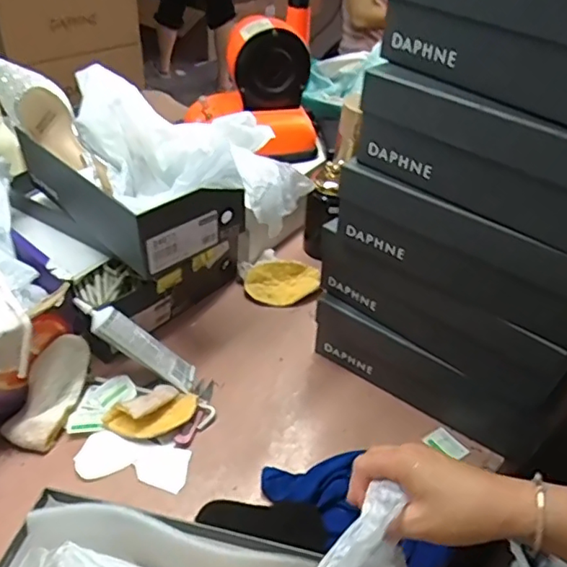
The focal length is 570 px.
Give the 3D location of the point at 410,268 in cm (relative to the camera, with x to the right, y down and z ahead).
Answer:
(13.5, -1.6, 60.8)

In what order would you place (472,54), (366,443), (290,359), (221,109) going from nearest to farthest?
(472,54)
(366,443)
(290,359)
(221,109)

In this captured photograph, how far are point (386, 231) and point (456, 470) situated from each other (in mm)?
265

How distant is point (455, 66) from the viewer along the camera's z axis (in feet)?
1.645

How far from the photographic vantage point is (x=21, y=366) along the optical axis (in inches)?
24.30

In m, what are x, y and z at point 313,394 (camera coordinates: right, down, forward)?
(0.038, 0.141, 0.722)

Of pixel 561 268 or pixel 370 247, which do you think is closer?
pixel 561 268

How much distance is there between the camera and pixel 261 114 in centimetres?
95.6

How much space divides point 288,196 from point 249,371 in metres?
0.255

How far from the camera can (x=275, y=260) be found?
0.882 m

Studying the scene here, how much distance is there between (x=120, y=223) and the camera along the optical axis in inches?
25.59

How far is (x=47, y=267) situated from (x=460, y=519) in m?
0.506

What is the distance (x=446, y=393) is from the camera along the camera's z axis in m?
0.674

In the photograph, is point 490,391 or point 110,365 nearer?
point 490,391

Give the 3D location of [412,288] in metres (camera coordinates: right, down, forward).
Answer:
(0.140, 0.005, 0.624)

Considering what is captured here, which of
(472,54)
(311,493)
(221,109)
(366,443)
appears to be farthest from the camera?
(221,109)

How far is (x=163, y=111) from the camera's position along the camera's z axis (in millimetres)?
1449

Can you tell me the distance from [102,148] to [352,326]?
39.5 cm

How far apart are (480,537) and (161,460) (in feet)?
1.216

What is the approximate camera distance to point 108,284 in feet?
2.531

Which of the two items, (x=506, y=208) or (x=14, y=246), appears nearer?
(x=506, y=208)

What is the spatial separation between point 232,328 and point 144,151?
10.55 inches

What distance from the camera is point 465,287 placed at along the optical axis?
576 mm
